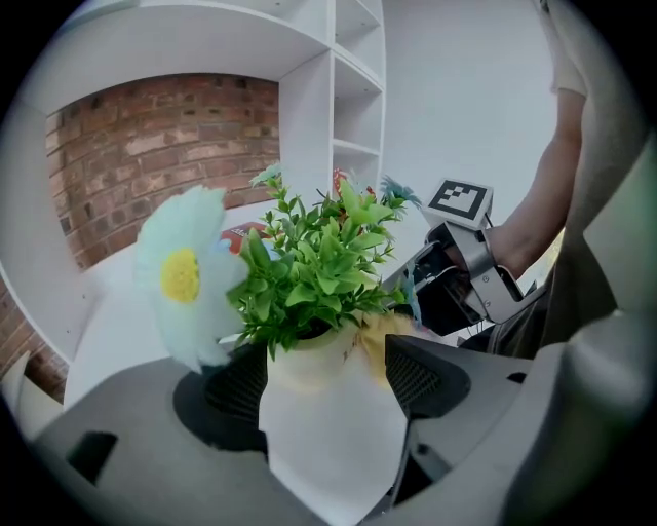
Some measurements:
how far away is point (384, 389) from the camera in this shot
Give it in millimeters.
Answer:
126 millimeters
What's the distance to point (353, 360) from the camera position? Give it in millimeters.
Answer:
152 millimeters
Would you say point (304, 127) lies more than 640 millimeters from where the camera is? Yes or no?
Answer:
no
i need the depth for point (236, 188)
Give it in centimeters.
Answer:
46.6 centimeters
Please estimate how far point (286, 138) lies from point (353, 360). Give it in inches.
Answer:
23.0 inches
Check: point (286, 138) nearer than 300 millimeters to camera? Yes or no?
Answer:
no
